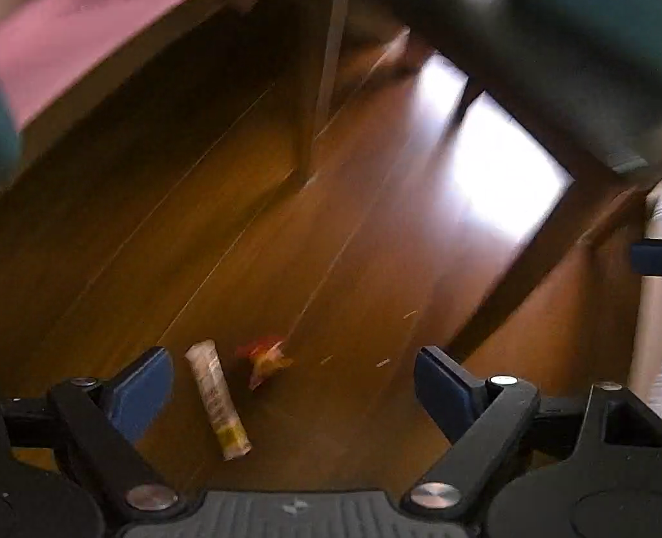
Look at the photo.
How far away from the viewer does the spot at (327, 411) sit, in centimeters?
About 60.5 centimeters.

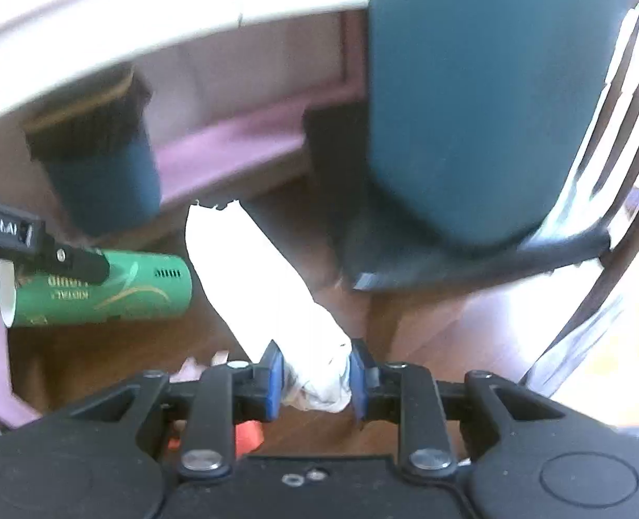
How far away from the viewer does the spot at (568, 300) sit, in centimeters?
About 87.8 centimeters.

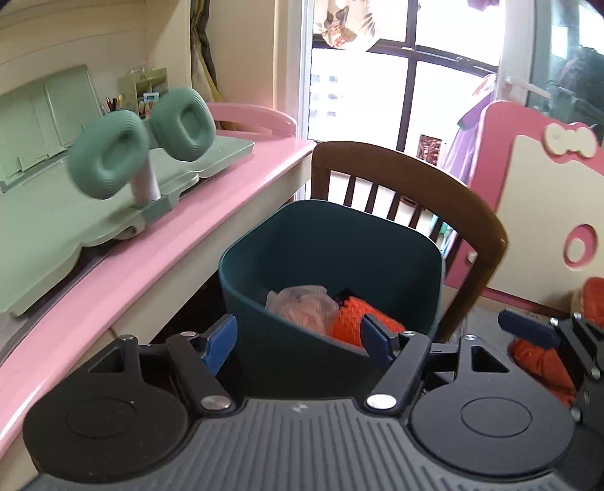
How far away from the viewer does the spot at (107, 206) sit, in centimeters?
About 28.8 centimeters.

